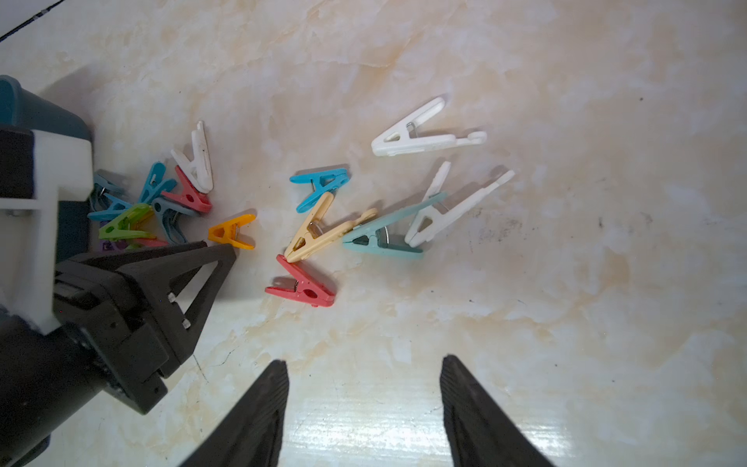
So if I just push forward from here, do I pass within 3cm of the red clothespin located at column 309, row 292? Answer in JSON.
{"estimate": false}
in gripper frame, up/down to the white clothespin located at column 392, row 143? I need it in centimetres. Answer in JSON. Count down as positive.
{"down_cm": -5.3}
Give the horizontal offset in the image from the fingertips to the orange clothespin located at column 221, row 232. I need it in centimetres. Answer in JSON. Positive means right.
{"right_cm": -13.5}
